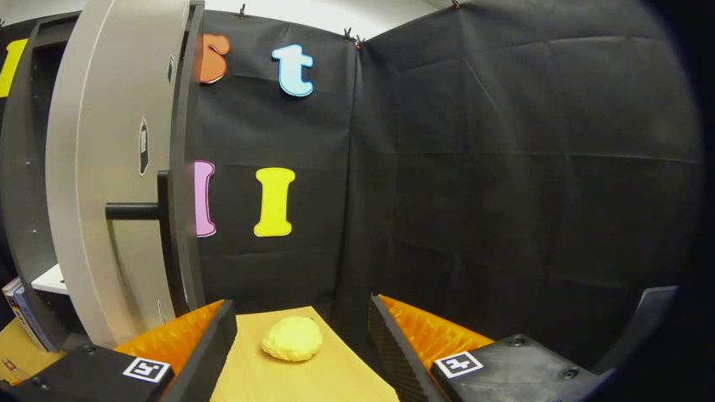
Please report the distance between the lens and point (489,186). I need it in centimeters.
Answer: About 68.8 centimeters
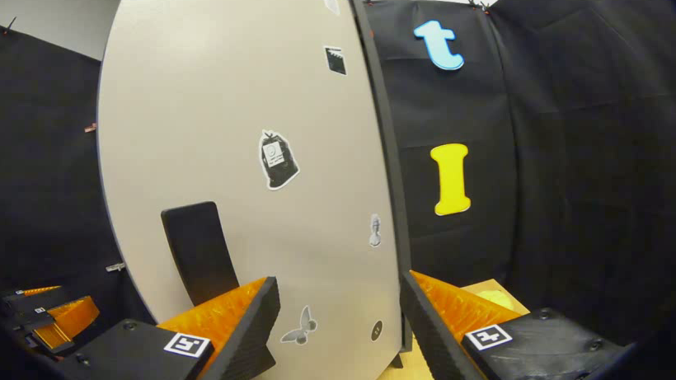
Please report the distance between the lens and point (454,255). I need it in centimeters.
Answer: About 101.7 centimeters
